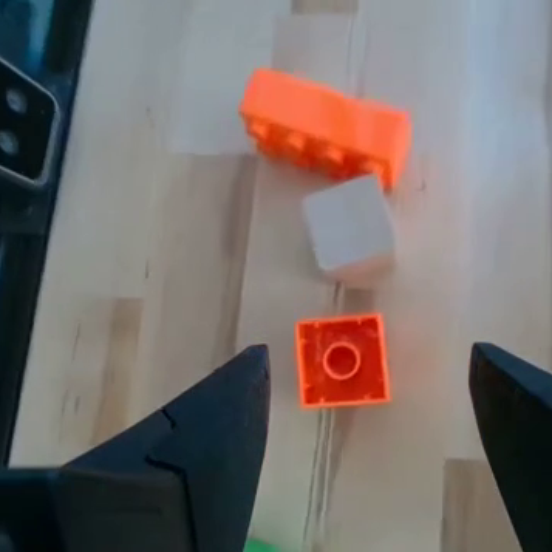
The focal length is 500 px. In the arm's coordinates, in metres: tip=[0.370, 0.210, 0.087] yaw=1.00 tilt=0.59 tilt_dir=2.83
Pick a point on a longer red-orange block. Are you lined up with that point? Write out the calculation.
Longer red-orange block: pixel (327, 127)
Going straight down, the gripper lands at: (390, 373)
Offset right in the picture ≈ -0.020 m
Offset up in the picture ≈ 0.089 m
Picture right, in the arm's axes = (cos(yaw), sin(yaw)) = (cos(1.00), sin(1.00)) = (0.540, 0.841)
Picture up, in the arm's axes = (-sin(yaw), cos(yaw)) = (-0.841, 0.540)
Move = offset right · picture right + offset up · picture up = -0.020 · (0.540, 0.841) + 0.089 · (-0.841, 0.540) = (-0.086, 0.031) m
Target = tip + move = (0.370, 0.210) + (-0.086, 0.031) = (0.284, 0.241) m
Distance to move = √((-0.086)² + 0.031²) = 0.091 m
Lined up (within 0.02 m)? 0.091 ≥ 0.02, so no
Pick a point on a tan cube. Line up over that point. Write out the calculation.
Tan cube: pixel (347, 232)
Going straight down, the gripper lands at: (390, 373)
Offset right in the picture ≈ -0.014 m
Offset up in the picture ≈ 0.049 m
Picture right, in the arm's axes = (cos(yaw), sin(yaw)) = (cos(1.00), sin(1.00)) = (0.540, 0.841)
Picture up, in the arm's axes = (-sin(yaw), cos(yaw)) = (-0.841, 0.540)
Move = offset right · picture right + offset up · picture up = -0.014 · (0.540, 0.841) + 0.049 · (-0.841, 0.540) = (-0.049, 0.015) m
Target = tip + move = (0.370, 0.210) + (-0.049, 0.015) = (0.321, 0.225) m
Distance to move = √((-0.049)² + 0.015²) = 0.051 m
Already lined up (within 0.02 m)? 0.051 ≥ 0.02, so no
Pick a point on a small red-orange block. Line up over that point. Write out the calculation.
Small red-orange block: pixel (340, 361)
Going straight down, the gripper lands at: (390, 373)
Offset right in the picture ≈ -0.017 m
Offset up in the picture ≈ 0.004 m
Picture right, in the arm's axes = (cos(yaw), sin(yaw)) = (cos(1.00), sin(1.00)) = (0.540, 0.841)
Picture up, in the arm's axes = (-sin(yaw), cos(yaw)) = (-0.841, 0.540)
Move = offset right · picture right + offset up · picture up = -0.017 · (0.540, 0.841) + 0.004 · (-0.841, 0.540) = (-0.013, -0.012) m
Target = tip + move = (0.370, 0.210) + (-0.013, -0.012) = (0.357, 0.198) m
Distance to move = √((-0.013)² + (-0.012)²) = 0.018 m
Already lined up (within 0.02 m)? 0.018 < 0.02, so yes
